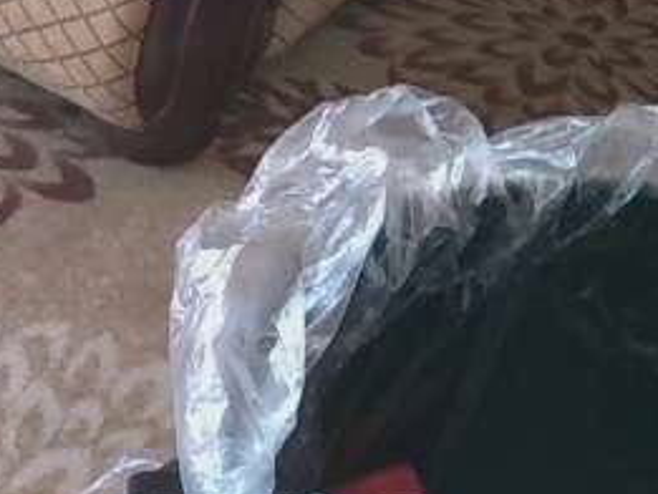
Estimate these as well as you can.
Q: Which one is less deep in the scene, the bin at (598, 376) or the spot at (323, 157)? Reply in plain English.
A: The spot at (323, 157) is nearer the lens.
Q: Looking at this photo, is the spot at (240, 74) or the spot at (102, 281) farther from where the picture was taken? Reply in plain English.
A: I think the spot at (240, 74).
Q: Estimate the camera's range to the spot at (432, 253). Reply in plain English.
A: About 22.7 centimetres from the camera.
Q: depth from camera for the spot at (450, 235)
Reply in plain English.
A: About 23.3 centimetres from the camera.
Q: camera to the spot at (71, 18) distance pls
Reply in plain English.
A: Estimated at 75.9 centimetres.
